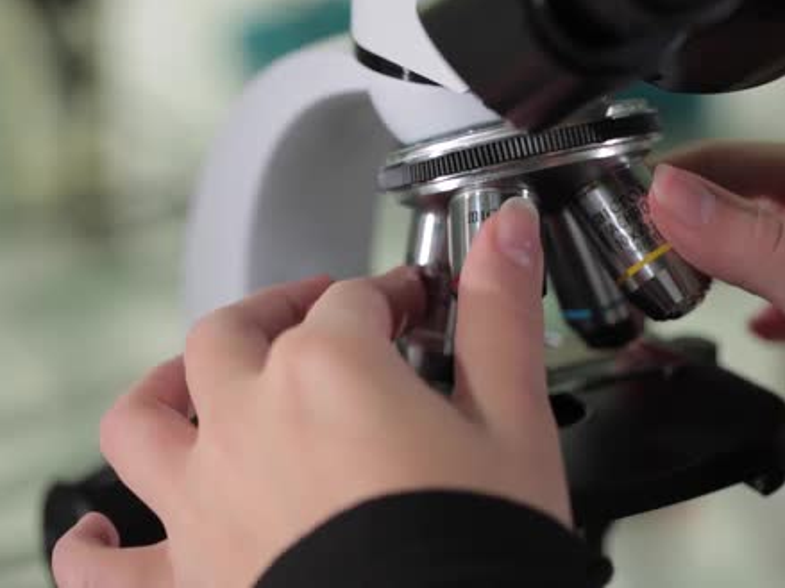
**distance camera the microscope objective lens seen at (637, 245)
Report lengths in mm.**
Approximately 288 mm.

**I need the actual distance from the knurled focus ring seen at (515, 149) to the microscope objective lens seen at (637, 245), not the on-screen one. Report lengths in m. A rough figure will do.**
It comes to 0.04 m.

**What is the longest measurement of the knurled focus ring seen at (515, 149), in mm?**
Looks like 63 mm.

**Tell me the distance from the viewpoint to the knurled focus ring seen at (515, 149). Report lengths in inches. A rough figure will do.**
11 in or so.

